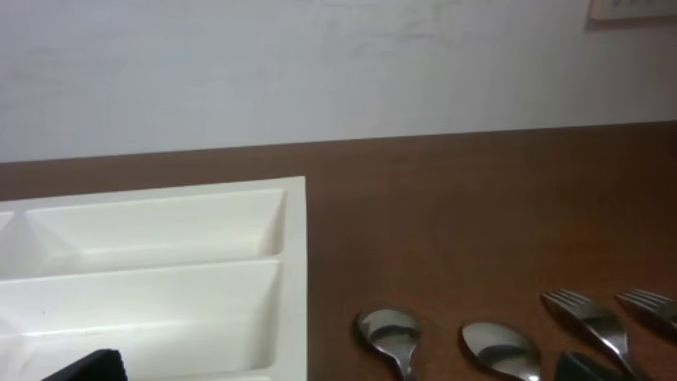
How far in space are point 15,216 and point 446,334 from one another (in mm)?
382

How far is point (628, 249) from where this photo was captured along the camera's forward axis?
385mm

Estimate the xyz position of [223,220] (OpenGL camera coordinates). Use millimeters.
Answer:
(-108, -28, -414)

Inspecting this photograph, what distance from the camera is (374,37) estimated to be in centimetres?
56.1

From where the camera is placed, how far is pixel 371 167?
1.801 feet

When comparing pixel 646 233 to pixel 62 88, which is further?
pixel 62 88

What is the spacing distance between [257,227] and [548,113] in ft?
1.44

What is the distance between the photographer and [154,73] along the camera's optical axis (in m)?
0.57

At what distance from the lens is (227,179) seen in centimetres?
53.8

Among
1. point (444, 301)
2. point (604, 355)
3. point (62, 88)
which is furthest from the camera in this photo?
point (62, 88)

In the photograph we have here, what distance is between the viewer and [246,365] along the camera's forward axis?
0.29 m

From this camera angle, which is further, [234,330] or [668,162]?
[668,162]

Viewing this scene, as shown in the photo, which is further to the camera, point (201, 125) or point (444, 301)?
point (201, 125)

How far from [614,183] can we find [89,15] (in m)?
0.63

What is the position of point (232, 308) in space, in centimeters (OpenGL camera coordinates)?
(-7.9, -8.9, -33.0)

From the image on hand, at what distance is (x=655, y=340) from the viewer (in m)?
0.30

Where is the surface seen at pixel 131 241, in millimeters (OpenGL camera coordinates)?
(-196, -48, -415)

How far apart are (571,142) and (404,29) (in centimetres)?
26.1

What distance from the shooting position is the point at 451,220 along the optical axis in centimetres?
43.6

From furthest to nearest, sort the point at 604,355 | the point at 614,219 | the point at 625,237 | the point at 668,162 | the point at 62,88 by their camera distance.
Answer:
the point at 62,88
the point at 668,162
the point at 614,219
the point at 625,237
the point at 604,355

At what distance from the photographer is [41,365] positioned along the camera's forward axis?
11.87 inches

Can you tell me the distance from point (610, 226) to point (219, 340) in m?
0.36

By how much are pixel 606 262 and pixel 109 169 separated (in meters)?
0.57
